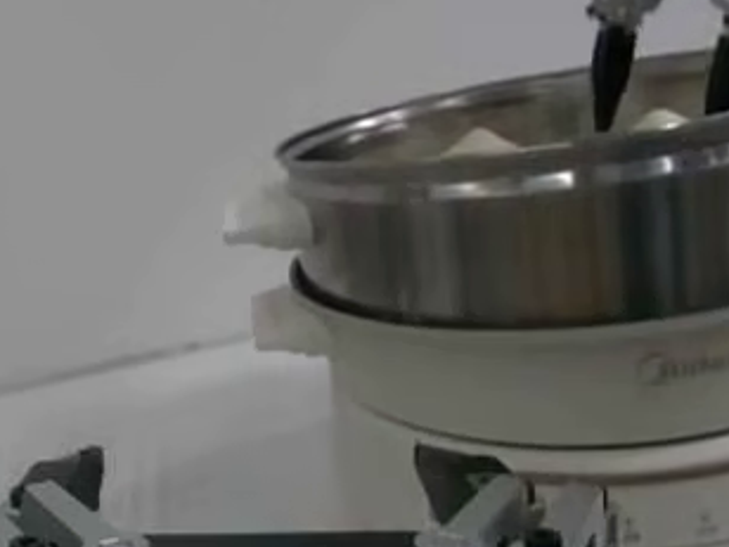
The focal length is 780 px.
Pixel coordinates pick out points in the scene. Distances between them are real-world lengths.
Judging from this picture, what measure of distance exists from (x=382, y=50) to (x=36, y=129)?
33.2 cm

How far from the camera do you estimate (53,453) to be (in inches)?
23.47

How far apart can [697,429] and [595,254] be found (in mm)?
85

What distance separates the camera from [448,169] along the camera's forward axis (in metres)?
0.315

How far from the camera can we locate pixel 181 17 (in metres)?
0.690

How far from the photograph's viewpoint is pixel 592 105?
1.686ft

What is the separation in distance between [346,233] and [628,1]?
23.4 centimetres

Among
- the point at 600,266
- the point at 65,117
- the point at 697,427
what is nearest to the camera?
the point at 600,266

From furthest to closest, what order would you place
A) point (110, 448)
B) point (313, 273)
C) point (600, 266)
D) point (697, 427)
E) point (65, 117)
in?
point (65, 117)
point (110, 448)
point (313, 273)
point (697, 427)
point (600, 266)

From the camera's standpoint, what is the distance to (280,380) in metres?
0.679

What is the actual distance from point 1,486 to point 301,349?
304mm

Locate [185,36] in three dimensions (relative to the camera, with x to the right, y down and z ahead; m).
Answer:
(-0.164, -0.217, 0.696)

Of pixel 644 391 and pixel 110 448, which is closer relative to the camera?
pixel 644 391

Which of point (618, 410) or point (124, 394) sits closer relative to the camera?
point (618, 410)

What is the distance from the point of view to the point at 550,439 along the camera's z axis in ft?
1.103

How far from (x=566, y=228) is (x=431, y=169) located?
0.180 ft

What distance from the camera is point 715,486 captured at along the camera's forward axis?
335mm

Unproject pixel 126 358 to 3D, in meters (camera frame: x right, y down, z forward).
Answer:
(-0.242, 0.087, 0.761)

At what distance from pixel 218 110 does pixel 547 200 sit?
482 mm

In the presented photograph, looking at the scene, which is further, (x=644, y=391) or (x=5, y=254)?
(x=5, y=254)

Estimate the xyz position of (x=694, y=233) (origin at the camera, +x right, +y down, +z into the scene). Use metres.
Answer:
(0.115, -0.014, 0.303)

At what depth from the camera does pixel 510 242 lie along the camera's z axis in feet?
1.025

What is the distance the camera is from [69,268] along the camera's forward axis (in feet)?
2.372
